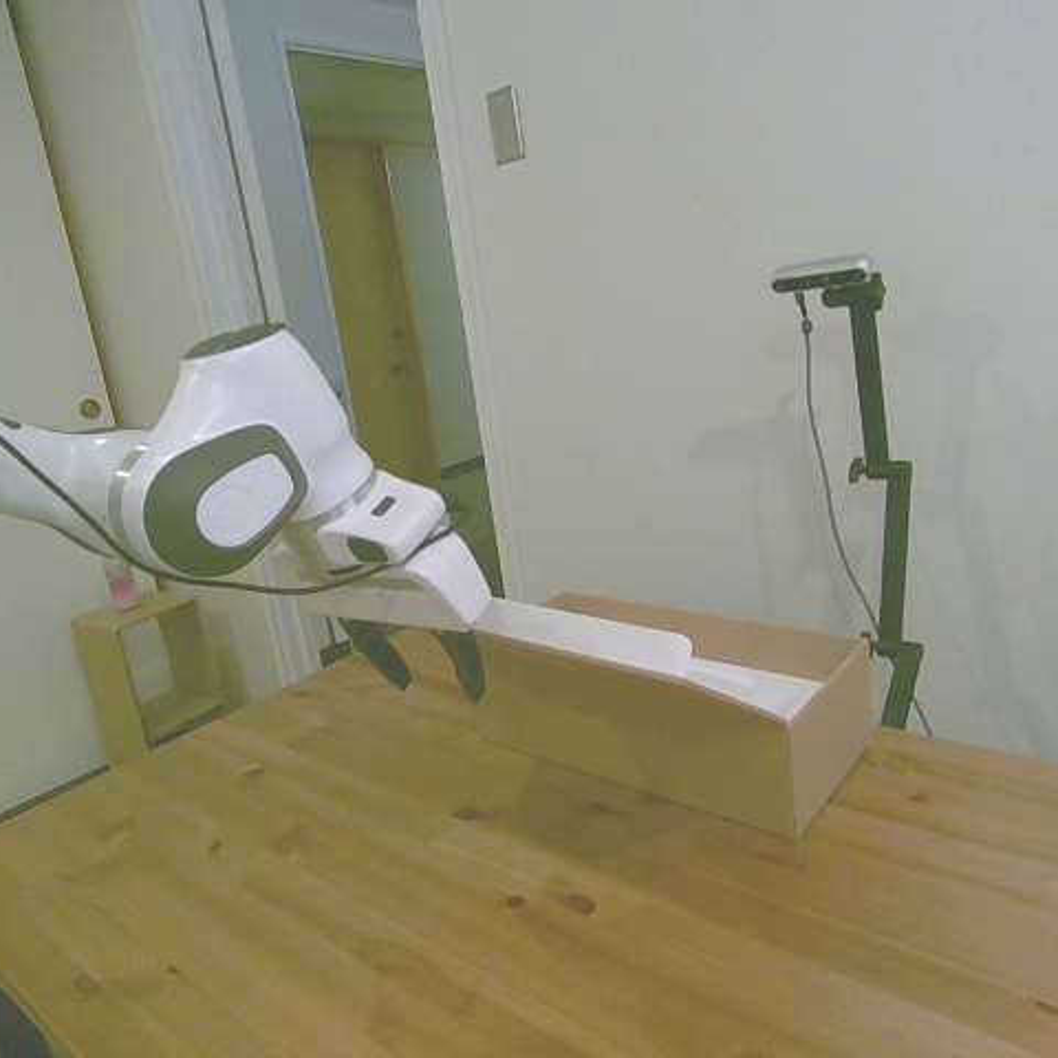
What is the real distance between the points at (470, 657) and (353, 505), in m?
0.170
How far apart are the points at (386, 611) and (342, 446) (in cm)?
14.7
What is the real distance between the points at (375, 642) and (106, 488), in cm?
27.0
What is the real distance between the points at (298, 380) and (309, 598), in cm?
22.5
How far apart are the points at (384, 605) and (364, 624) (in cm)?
6.7
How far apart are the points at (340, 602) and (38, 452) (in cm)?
24.9
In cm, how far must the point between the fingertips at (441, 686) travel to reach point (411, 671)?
4.1
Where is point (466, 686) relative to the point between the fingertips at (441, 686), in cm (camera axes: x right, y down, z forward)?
2.6, -0.8, -4.3
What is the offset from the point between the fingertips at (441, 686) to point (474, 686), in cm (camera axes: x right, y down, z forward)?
3.3, -0.7, -4.0
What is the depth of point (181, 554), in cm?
54.1
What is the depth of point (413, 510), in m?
0.630
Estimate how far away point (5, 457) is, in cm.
55.7
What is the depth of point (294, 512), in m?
0.589
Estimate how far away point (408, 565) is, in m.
0.627
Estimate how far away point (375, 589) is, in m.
0.686
